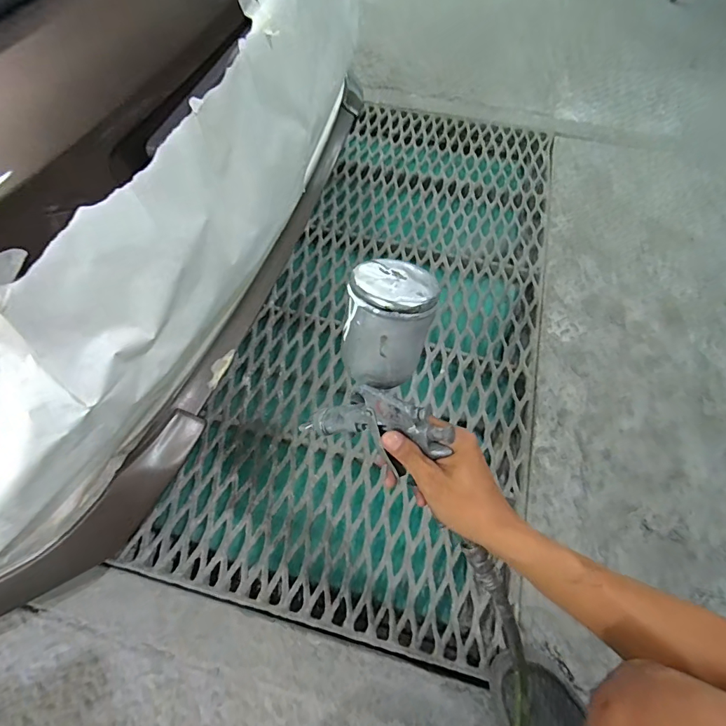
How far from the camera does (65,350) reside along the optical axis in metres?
0.31

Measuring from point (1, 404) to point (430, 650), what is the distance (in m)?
0.58

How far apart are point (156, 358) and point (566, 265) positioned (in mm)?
813

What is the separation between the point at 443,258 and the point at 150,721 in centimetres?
88.5

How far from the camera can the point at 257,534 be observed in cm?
64.3

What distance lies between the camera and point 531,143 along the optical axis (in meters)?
1.12

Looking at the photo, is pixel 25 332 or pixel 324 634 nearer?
pixel 25 332

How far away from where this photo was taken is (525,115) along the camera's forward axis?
1156mm

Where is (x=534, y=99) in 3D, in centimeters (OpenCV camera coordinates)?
(47.1, -72.6, 118.2)

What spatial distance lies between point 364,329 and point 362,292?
0.03m

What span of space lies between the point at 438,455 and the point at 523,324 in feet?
1.83

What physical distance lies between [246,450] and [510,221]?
761 millimetres

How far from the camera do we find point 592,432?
71.7 cm

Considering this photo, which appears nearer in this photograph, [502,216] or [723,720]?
[723,720]

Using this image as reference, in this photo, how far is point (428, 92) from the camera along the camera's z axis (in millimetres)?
1213

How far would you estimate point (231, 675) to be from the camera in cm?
55.8

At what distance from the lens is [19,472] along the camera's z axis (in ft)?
1.06

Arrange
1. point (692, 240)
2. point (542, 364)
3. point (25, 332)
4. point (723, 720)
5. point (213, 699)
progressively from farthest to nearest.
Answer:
point (692, 240)
point (542, 364)
point (213, 699)
point (25, 332)
point (723, 720)

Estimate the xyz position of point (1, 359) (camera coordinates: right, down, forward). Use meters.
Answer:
(-0.227, -0.002, 0.269)

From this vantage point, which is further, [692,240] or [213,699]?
[692,240]

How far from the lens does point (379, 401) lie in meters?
0.37

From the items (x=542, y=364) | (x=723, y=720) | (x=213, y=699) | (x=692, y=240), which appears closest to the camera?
(x=723, y=720)

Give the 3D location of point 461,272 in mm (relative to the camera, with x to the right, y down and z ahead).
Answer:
(207, -189, 902)
